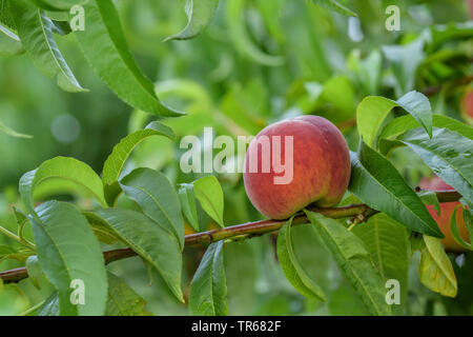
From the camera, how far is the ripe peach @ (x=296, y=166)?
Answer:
21.2 in
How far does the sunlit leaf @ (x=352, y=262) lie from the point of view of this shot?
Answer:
19.2 in
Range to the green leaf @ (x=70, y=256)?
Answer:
17.7 in
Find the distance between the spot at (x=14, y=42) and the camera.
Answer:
19.9 in
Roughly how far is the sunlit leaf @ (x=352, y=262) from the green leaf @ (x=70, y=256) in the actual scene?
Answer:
6.7 in
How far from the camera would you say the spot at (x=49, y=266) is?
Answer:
17.5 in
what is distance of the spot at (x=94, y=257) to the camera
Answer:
17.8 in
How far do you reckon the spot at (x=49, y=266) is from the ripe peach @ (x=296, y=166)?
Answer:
7.1 in
